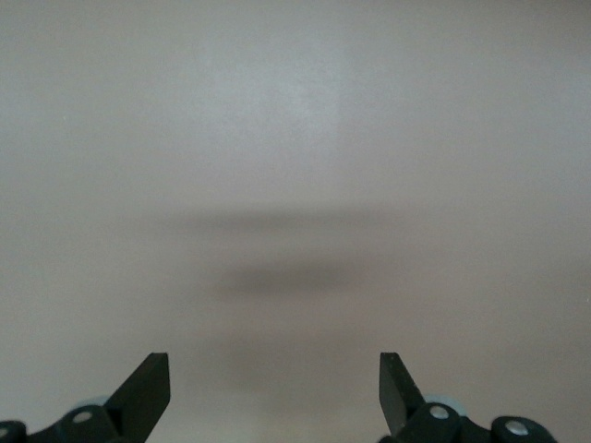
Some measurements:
Query: How far into the scene is the spot at pixel (530, 221), counting from the camera?
Result: roughly 0.546 m
Query: How far into the scene is the spot at pixel (557, 119), counting from the camera?
Result: roughly 0.517 m
Query: How far into the scene is the spot at pixel (558, 376), counting from the camera?
Result: roughly 0.601 m
Query: How far into the scene is the spot at pixel (49, 209), counting from the camera?
Result: roughly 0.521 m
Query: How far into the scene is the spot at pixel (67, 285), counting from the camera?
Result: roughly 0.545 m
